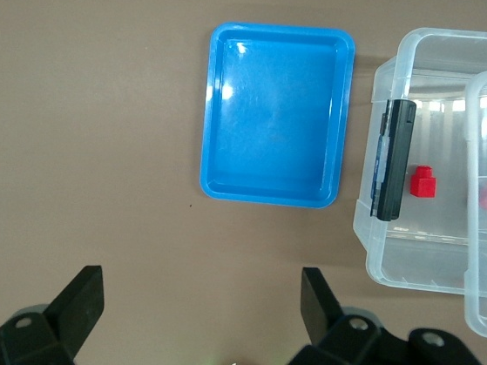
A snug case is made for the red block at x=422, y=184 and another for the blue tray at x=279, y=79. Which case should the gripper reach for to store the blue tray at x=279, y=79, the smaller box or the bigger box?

the bigger box

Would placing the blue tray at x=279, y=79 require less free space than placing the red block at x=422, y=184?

no

